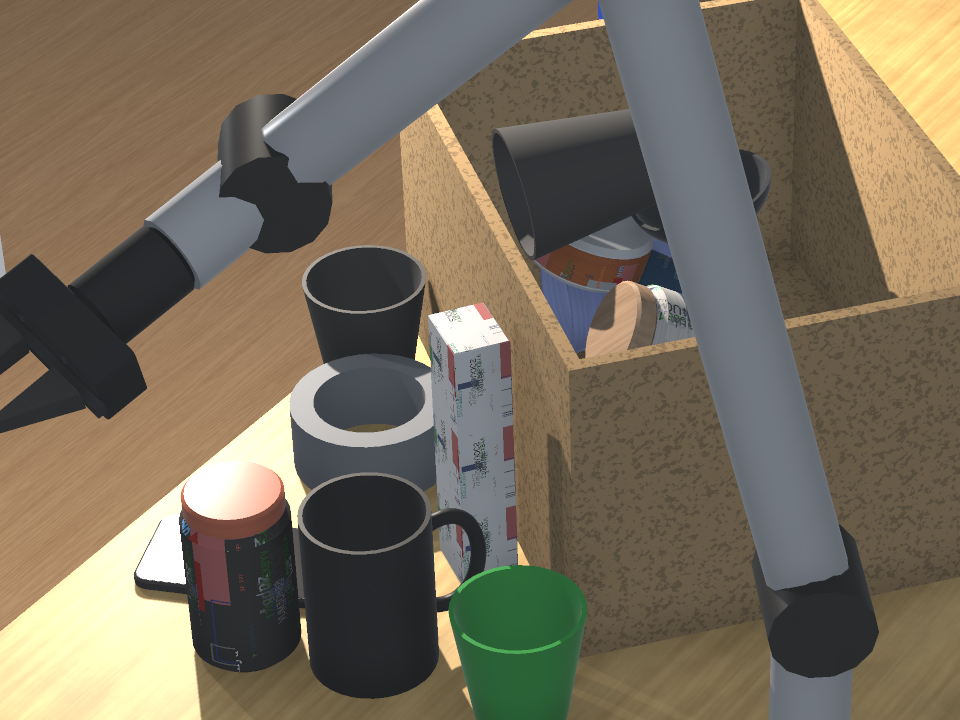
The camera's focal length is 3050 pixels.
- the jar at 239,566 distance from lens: 1.85 meters
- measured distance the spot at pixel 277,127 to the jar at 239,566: 0.39 meters
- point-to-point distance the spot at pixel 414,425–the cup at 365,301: 0.17 meters
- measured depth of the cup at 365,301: 2.17 meters
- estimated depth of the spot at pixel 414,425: 2.03 meters
